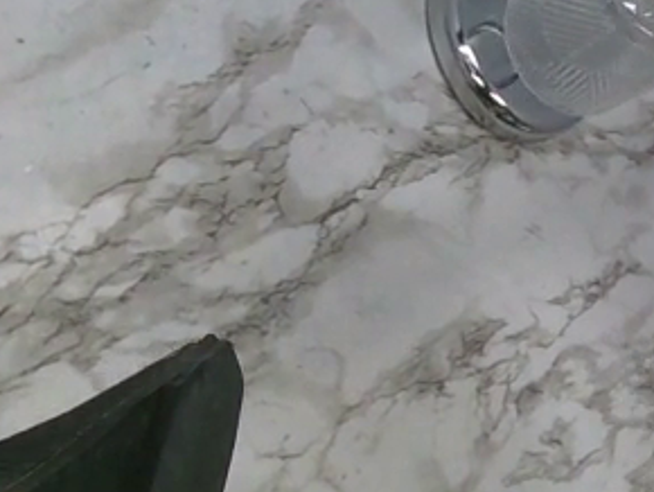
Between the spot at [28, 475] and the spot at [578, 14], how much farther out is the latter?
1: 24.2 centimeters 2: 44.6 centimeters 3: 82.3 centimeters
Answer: 1
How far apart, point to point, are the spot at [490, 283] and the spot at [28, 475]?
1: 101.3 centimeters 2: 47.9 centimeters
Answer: 2
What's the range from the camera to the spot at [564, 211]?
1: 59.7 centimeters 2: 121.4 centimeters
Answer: 1
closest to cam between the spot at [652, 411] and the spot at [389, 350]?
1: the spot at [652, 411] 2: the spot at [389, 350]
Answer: 2
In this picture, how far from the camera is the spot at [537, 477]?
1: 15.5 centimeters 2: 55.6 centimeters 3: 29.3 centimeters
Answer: 2
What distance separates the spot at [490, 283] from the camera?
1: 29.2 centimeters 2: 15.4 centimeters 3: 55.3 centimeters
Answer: 3
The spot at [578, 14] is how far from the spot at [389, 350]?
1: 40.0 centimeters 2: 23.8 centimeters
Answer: 2
